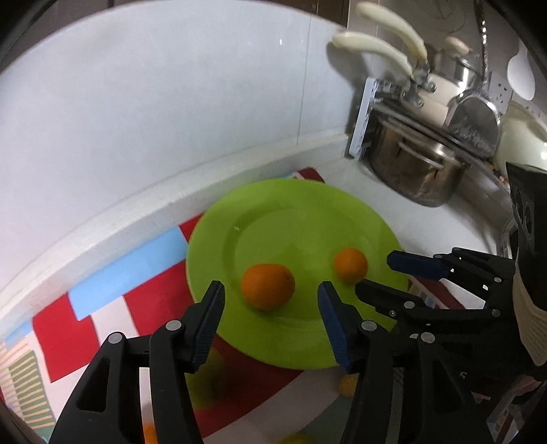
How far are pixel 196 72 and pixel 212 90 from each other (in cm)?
2.7

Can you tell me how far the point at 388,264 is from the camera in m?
0.169

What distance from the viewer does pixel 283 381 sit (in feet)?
0.431

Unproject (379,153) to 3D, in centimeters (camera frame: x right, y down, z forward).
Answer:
(18.8, -13.5, 31.1)

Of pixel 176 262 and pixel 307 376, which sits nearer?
pixel 307 376

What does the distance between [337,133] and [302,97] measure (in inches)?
4.98

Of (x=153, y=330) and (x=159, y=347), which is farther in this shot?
(x=153, y=330)

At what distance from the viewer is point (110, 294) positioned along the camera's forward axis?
0.160m

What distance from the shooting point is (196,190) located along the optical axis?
0.697ft

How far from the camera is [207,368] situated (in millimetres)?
103

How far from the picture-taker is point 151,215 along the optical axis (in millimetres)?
189

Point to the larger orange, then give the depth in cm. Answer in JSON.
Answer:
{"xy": [267, 286], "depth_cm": 14.9}

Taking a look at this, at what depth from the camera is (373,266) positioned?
0.196m

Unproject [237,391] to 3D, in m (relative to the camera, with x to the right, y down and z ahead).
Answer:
(-0.025, 0.121, 0.123)

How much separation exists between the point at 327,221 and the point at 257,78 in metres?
0.183

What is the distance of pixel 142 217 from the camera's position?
0.599 feet

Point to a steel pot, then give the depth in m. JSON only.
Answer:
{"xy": [421, 171], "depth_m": 0.253}

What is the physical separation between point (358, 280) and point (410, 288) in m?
0.081

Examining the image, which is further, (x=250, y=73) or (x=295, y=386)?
(x=250, y=73)
